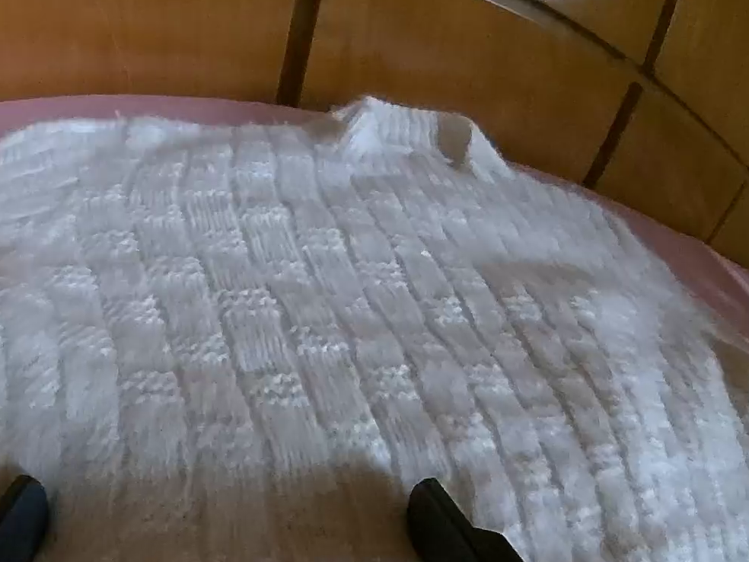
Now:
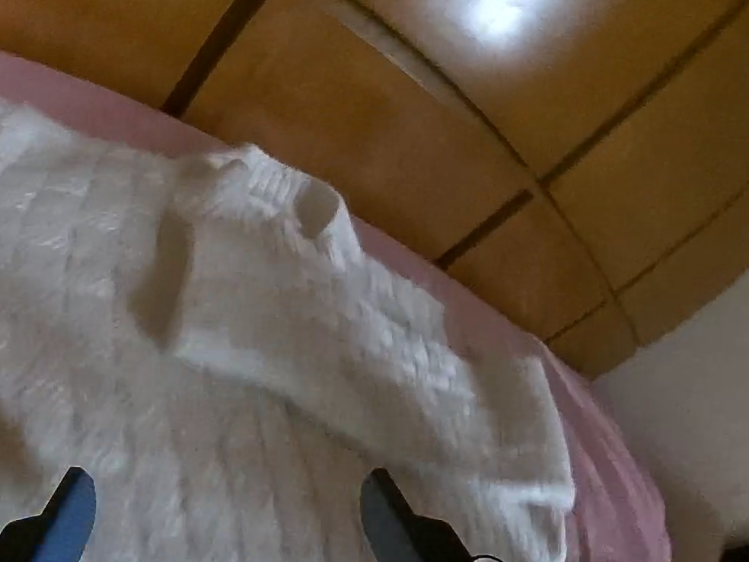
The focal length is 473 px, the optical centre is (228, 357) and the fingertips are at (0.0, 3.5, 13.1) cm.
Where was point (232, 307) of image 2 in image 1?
[393, 238]
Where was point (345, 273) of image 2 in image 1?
[498, 189]
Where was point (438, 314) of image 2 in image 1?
[600, 217]
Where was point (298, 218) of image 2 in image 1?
[439, 152]
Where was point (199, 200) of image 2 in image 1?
[339, 146]
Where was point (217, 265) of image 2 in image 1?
[376, 197]
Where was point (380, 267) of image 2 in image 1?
[532, 180]
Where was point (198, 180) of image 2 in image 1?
[332, 133]
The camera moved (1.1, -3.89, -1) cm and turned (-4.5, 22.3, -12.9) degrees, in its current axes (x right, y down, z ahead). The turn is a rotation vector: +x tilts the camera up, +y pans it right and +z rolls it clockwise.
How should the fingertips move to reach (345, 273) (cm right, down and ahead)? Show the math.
In image 1: (498, 189)
Lens distortion: too large to triangulate
Estimated depth: about 28.4 cm
Right of the camera: about 7.3 cm
Down from the camera: about -5.2 cm
Offset = (right, down, depth) - fingertips = (7.3, -5.2, 28.4) - (0.0, 3.5, 13.1) = (7.3, -8.7, 15.3) cm
Would closing now pinch that exact spot? no
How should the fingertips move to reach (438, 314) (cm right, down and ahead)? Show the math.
In image 1: (600, 217)
Lens distortion: too large to triangulate
Estimated depth: about 33.3 cm
Right of the camera: about 15.9 cm
Down from the camera: about -3.3 cm
Offset = (right, down, depth) - fingertips = (15.9, -3.3, 33.3) - (0.0, 3.5, 13.1) = (15.9, -6.8, 20.2) cm
Would closing now pinch that exact spot? no
